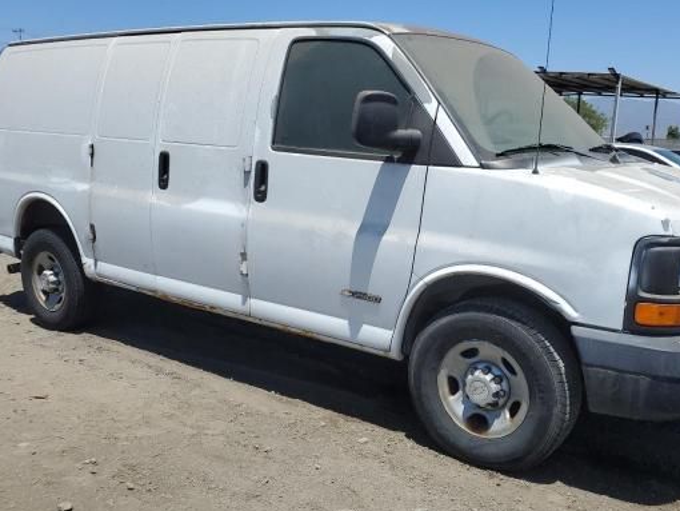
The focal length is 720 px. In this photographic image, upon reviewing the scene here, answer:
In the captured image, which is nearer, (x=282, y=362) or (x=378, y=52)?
(x=378, y=52)

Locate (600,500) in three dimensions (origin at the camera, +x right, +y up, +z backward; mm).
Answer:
(1243, -1170, -3347)

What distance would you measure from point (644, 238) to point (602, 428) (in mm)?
1580

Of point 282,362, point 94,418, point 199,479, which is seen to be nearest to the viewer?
point 199,479

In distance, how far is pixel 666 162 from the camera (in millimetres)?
9597

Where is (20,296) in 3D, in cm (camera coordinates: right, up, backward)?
(-306, -40, -703)

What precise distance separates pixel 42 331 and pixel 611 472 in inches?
175

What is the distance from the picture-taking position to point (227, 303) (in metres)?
4.49

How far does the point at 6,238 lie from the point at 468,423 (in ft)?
14.0

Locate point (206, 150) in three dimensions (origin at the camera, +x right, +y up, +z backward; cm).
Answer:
(-82, 65, -447)

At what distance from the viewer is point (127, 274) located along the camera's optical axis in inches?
201

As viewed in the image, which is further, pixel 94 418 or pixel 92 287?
pixel 92 287

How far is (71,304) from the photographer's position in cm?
565

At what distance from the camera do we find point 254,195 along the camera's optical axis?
13.9 feet

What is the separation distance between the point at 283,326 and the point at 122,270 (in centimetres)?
155

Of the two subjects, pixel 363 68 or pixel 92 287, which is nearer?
pixel 363 68

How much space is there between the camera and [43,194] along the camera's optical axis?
18.3ft

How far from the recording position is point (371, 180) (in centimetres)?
378

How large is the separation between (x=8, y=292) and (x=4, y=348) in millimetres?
1975

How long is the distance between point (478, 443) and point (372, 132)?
163cm

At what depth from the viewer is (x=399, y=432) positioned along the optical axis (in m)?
4.05

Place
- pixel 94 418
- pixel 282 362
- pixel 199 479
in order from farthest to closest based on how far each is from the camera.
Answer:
pixel 282 362 > pixel 94 418 > pixel 199 479

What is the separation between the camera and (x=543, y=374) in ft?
10.8
